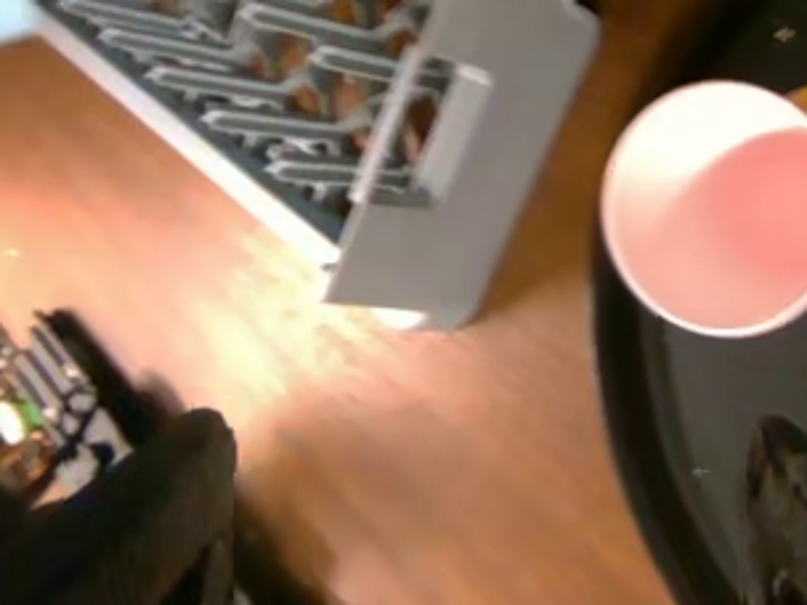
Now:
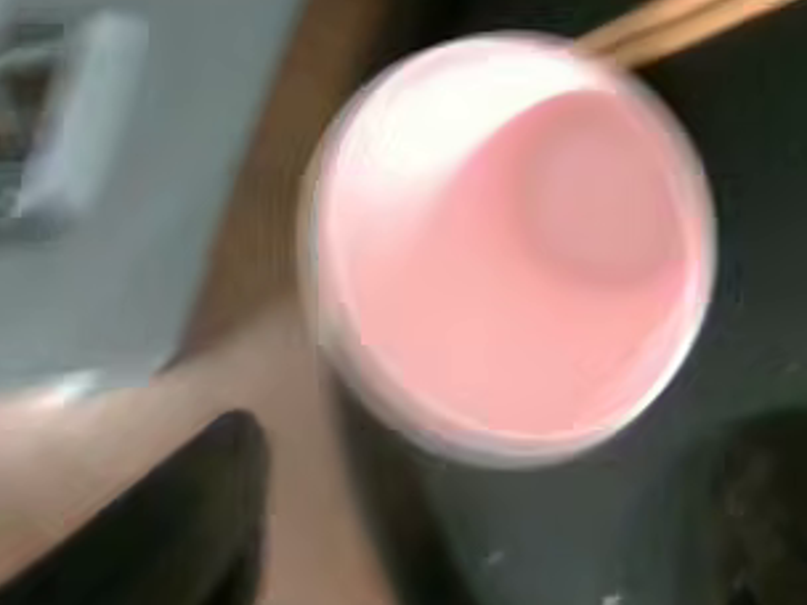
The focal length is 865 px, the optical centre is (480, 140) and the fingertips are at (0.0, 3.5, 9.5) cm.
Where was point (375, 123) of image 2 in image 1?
[649, 130]
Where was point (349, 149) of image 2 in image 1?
[630, 149]
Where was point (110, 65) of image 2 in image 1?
[470, 96]
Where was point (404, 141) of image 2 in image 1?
[666, 148]
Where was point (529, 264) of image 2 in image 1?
[740, 244]
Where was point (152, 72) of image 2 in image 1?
[494, 106]
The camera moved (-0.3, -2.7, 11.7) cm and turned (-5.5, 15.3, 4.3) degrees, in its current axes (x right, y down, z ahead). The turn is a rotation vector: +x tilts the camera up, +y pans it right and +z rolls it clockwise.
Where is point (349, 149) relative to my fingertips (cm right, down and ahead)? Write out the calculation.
In image 1: (630, 149)
Lens distortion: small
Corrected for the turn = (630, 149) rotated by (5.5, -15.3, -4.3) degrees = (395, 63)
Disparity in y = 63 - 149 = -86 px
Pixels from centre = 63 - 140 = -77 px
Depth = (focal length * move down - pixels from centre * move ahead) / disparity = (865 * (-2.7) - (-77) * 11.7) / (-86) = (-2335.5 - (-900.9)) / (-86) = -1434.6 / (-86) = 16.7 cm
Right of the camera = (x - centre x) * depth / focal length = (349 - 480) * 16.7 / 865 = -2.5 cm
Down from the camera = (y - centre y) * depth / focal length = (149 - 140) * 16.7 / 865 = 0.2 cm
From the fingertips = (right, down, depth) - fingertips = (-2.5, 0.2, 16.7) - (0.0, 3.5, 9.5) = (-2.5, -3.3, 7.2) cm
Between the fingers? no
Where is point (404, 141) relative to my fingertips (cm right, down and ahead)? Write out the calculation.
In image 1: (666, 148)
Lens distortion: small
Corrected for the turn = (666, 148) rotated by (5.5, -15.3, -4.3) degrees = (429, 60)
Disparity in y = 60 - 141 = -81 px
Pixels from centre = 60 - 140 = -80 px
Depth = (focal length * move down - pixels from centre * move ahead) / disparity = (865 * (-2.7) - (-80) * 11.7) / (-81) = (-2335.5 - (-936)) / (-81) = -1399.5 / (-81) = 17.3 cm
Right of the camera = (x - centre x) * depth / focal length = (404 - 480) * 17.3 / 865 = -1.5 cm
Down from the camera = (y - centre y) * depth / focal length = (141 - 140) * 17.3 / 865 = 0.0 cm
From the fingertips = (right, down, depth) - fingertips = (-1.5, 0.0, 17.3) - (0.0, 3.5, 9.5) = (-1.5, -3.5, 7.8) cm
Between the fingers? no
